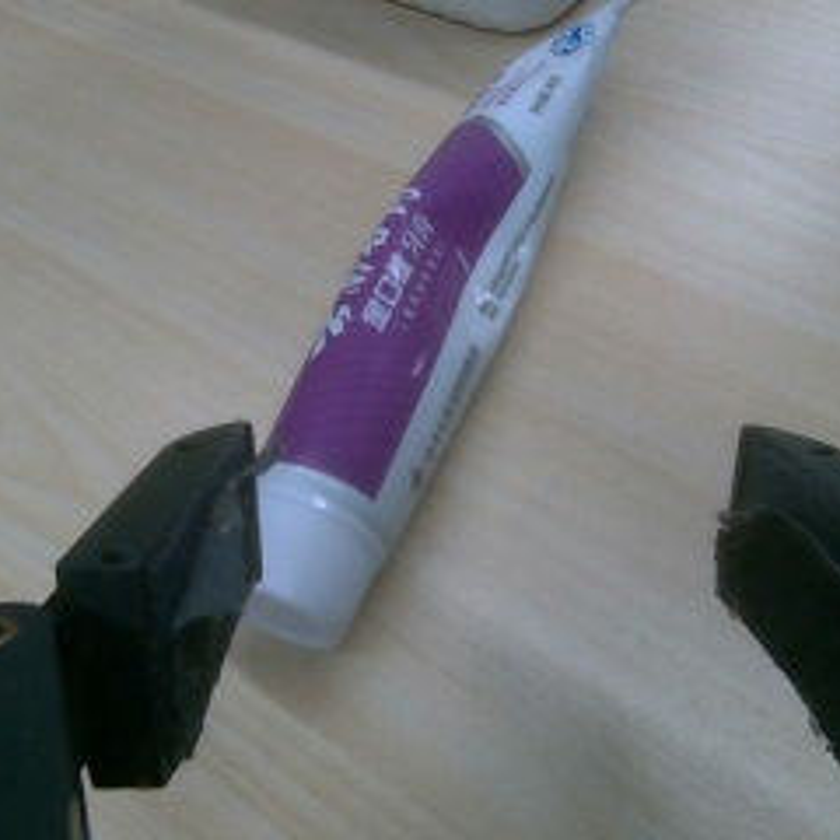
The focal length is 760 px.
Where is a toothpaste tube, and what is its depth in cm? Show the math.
Position in the image: (425, 306)
Opposite edges: (355, 270), (499, 342)
Size in pixels = √((499 − 355)² + (342 − 270)²) = 161 px
Real size ≈ 3.7 cm
Depth = focal length × real size ÷ size in pixels = 760 × 3.7 ÷ 161 = 17.5 cm
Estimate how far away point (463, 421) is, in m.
0.18
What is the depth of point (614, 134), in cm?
23.2
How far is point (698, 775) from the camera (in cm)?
13.3
